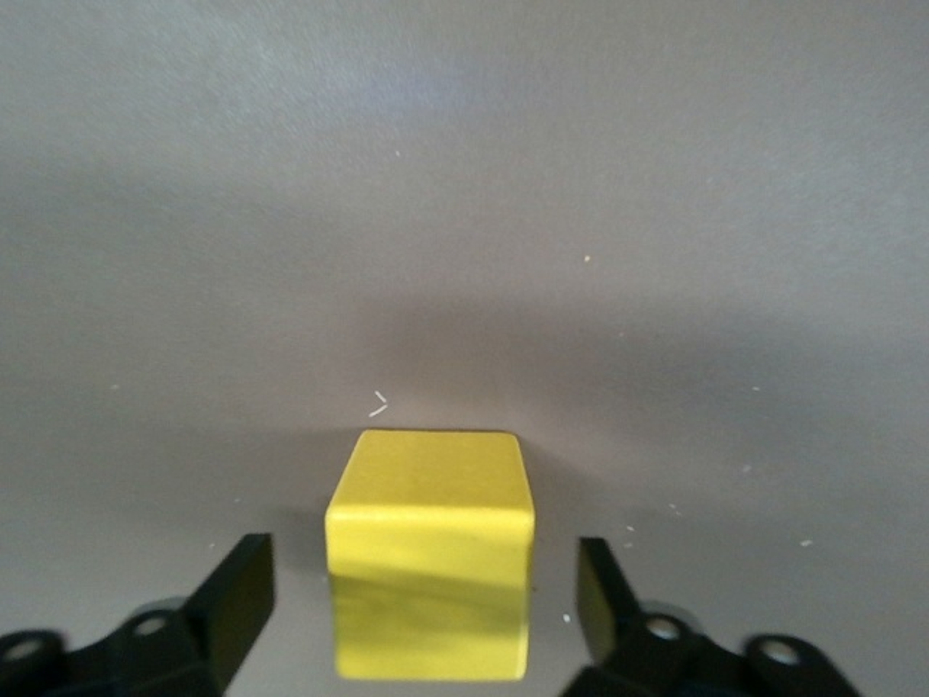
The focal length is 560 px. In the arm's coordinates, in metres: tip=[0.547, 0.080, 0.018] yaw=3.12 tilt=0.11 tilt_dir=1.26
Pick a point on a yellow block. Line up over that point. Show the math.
Yellow block: at (430, 516)
Spot straight below the gripper: (431, 555)
Offset right in the picture ≈ 0.002 m
Offset up in the picture ≈ 0.026 m
Picture right, in the arm's axes = (cos(yaw), sin(yaw)) = (cos(3.12), sin(3.12)) = (-1.000, 0.022)
Picture up, in the arm's axes = (-sin(yaw), cos(yaw)) = (-0.022, -1.000)
Move = offset right × picture right + offset up × picture up = 0.002 × (-1.000, 0.022) + 0.026 × (-0.022, -1.000) = (-0.003, -0.026) m
Target = tip + move = (0.547, 0.080) + (-0.003, -0.026) = (0.544, 0.054) m
Distance to move = √((-0.003)² + (-0.026)²) = 0.026 m
Lined up before moving (within 0.02 m)? 0.026 ≥ 0.02, so no
